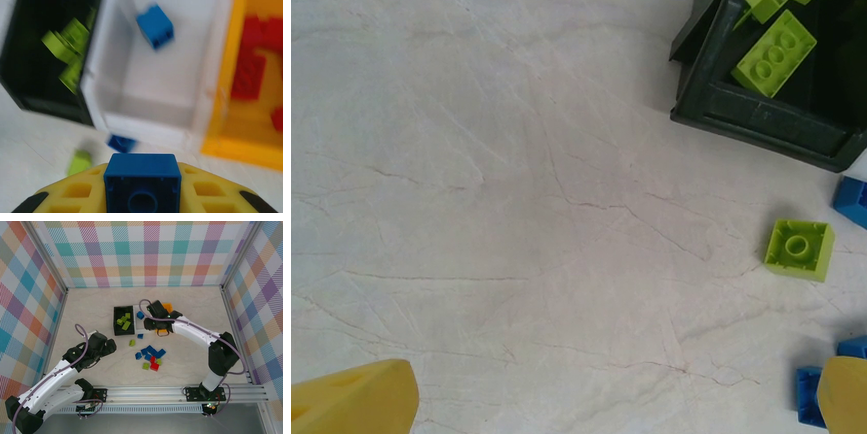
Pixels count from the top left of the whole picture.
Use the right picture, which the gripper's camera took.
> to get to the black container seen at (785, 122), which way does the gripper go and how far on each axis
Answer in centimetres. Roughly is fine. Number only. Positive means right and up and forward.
10, 2, 17
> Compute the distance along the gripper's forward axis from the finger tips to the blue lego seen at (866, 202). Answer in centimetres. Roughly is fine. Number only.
18
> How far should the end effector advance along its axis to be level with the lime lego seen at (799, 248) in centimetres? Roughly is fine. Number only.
15
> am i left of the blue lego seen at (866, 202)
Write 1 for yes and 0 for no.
1
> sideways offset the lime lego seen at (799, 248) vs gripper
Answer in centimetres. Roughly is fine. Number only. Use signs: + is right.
11
